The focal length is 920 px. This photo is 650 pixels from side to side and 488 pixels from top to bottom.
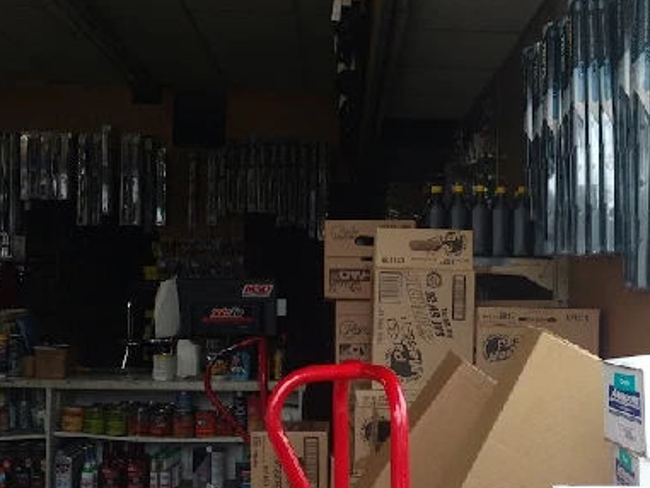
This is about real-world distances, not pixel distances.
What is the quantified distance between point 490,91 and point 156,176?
7.71 feet

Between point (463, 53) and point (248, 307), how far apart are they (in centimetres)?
175

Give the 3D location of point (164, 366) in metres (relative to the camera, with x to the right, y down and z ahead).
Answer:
(-0.89, 0.68, 5.13)

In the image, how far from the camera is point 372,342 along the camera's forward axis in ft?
11.5

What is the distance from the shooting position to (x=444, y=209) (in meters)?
3.94

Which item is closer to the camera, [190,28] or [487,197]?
[487,197]

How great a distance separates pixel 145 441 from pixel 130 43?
2469mm

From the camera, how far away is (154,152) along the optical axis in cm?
629

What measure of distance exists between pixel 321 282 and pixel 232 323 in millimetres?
1985

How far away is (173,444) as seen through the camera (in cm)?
529

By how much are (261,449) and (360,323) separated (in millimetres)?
667

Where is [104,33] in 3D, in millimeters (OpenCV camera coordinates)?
(-1280, -1225, 5463)

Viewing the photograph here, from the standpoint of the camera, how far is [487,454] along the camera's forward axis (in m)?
1.95

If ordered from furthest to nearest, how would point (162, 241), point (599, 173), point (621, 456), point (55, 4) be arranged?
point (162, 241) → point (55, 4) → point (599, 173) → point (621, 456)

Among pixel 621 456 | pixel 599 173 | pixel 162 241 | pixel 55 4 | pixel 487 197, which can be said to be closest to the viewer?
pixel 621 456

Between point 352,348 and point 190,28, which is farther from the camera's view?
point 190,28

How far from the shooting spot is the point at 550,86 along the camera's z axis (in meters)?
3.11

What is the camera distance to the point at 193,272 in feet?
23.1

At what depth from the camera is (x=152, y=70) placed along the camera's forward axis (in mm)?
6508

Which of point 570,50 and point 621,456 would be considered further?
point 570,50

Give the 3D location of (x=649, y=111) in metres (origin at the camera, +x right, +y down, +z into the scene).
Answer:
(0.85, -0.35, 2.40)

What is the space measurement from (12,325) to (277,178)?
6.66 feet

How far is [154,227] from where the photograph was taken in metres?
6.67
